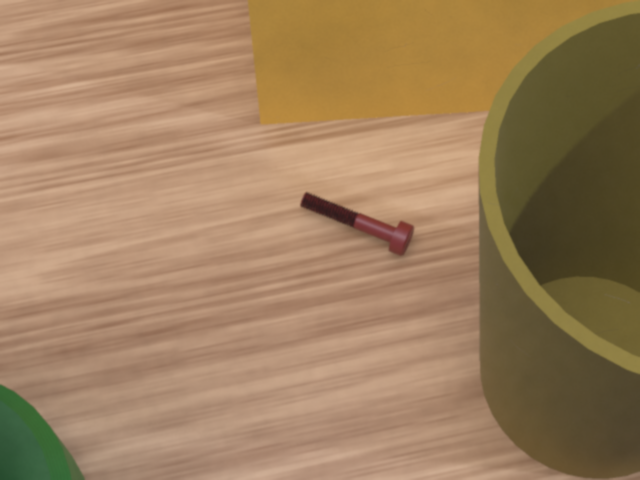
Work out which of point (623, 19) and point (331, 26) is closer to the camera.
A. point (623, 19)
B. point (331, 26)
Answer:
A. point (623, 19)
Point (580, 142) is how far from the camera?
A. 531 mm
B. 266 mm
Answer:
B. 266 mm
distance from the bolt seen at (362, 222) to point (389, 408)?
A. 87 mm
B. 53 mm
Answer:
B. 53 mm
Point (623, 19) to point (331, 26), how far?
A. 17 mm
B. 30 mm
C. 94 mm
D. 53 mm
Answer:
C. 94 mm
